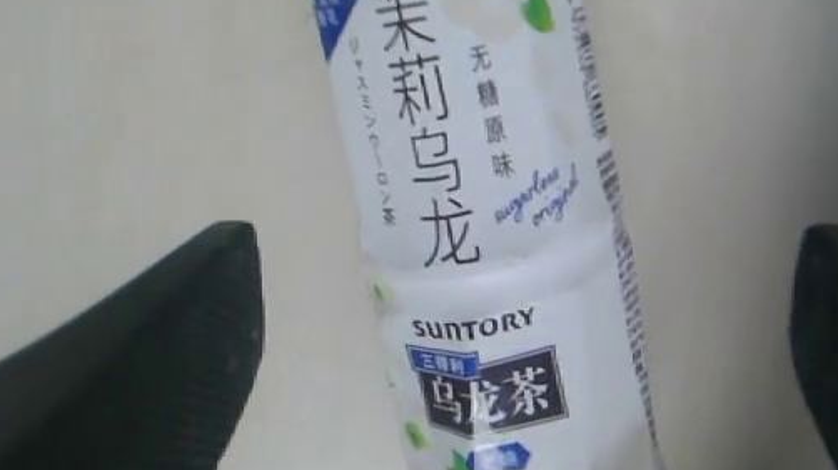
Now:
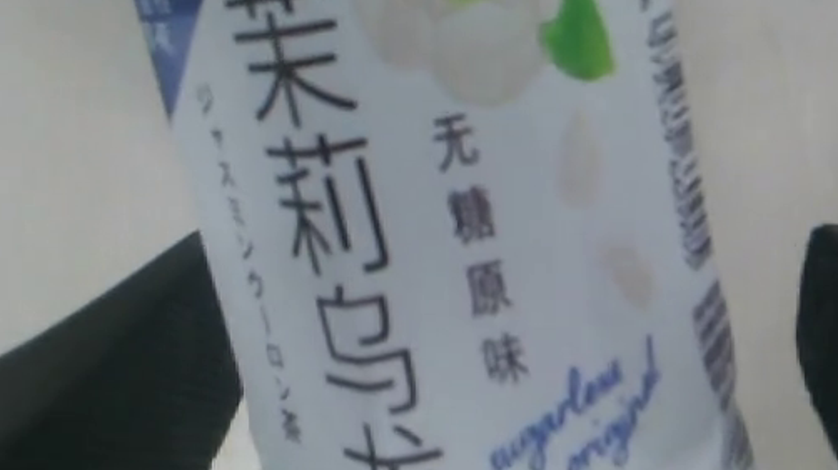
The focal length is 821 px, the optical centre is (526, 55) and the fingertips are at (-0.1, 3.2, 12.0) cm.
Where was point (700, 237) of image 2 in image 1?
[600, 123]
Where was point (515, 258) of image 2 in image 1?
[507, 115]
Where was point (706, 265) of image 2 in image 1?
[604, 139]
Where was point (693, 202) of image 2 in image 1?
[596, 105]
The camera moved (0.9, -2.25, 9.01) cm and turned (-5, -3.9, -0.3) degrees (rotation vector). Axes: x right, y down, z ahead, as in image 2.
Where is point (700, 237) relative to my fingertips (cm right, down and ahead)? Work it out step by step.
Match in image 1: (600, 123)
Lens distortion: small
Without the rotation = (600, 123) rotated by (5, 3.9, 0.3) degrees = (656, 52)
Shift in y = 52 - 237 = -185 px
Pixels from centre = 52 - 55 = -3 px
Depth = (focal length × move down - pixels from centre × move ahead) / shift = (821 × (-2.25) - (-3) × 9.01) / (-185) = (-1847.25 - (-27.03)) / (-185) = -1820.22 / (-185) = 9.8 cm
Right of the camera = (x - centre x) × depth / focal length = (700 - 526) × 9.8 / 821 = 2.1 cm
Down from the camera = (y - centre y) × depth / focal length = (237 - 55) × 9.8 / 821 = 2.2 cm
From the fingertips = (right, down, depth) - fingertips = (2.1, 2.2, 9.8) - (-0.1, 3.2, 12.0) = (2.2, -1.0, -2.2) cm
If I closed now, would that point be between the fingertips? maybe
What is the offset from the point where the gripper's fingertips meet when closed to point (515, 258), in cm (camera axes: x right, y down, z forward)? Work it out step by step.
Match in image 1: (507, 115)
Lens distortion: small
Without the rotation = (507, 115) rotated by (5, 3.9, 0.3) degrees = (563, 43)
Shift in y = 43 - 258 = -215 px
Pixels from centre = 43 - 55 = -12 px
Depth = (focal length × move down - pixels from centre × move ahead) / shift = (821 × (-2.25) - (-12) × 9.01) / (-215) = (-1847.25 - (-108.12)) / (-215) = -1739.13 / (-215) = 8.1 cm
Right of the camera = (x - centre x) × depth / focal length = (515 - 526) × 8.1 / 821 = -0.1 cm
Down from the camera = (y - centre y) × depth / focal length = (258 - 55) × 8.1 / 821 = 2.0 cm
From the fingertips = (right, down, depth) - fingertips = (-0.1, 2.0, 8.1) - (-0.1, 3.2, 12.0) = (0.0, -1.2, -3.9) cm
If I closed now, would that point be between the fingertips? no
